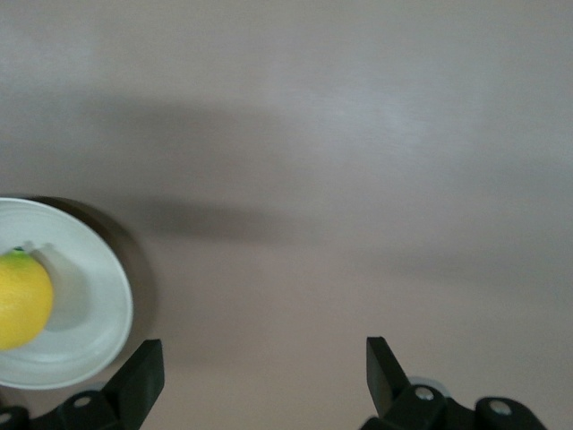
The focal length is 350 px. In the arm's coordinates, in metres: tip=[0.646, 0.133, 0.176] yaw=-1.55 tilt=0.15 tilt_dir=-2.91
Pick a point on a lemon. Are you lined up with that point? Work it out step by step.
Lemon: at (20, 300)
Going straight down, the gripper lands at: (269, 230)
Error right in the image ≈ -0.208 m
Error up in the image ≈ -0.039 m
Image right, in the arm's axes = (cos(yaw), sin(yaw)) = (cos(-1.55), sin(-1.55)) = (0.021, -1.000)
Image up, in the arm's axes = (-sin(yaw), cos(yaw)) = (1.000, 0.021)
Move = error right · image right + error up · image up = -0.208 · (0.021, -1.000) + (-0.039) · (1.000, 0.021) = (-0.043, 0.207) m
New position = tip + move = (0.646, 0.133) + (-0.043, 0.207) = (0.603, 0.340) m
Distance to move = √((-0.043)² + 0.207²) = 0.211 m
Lined up (within 0.02 m)? 0.211 ≥ 0.02, so no
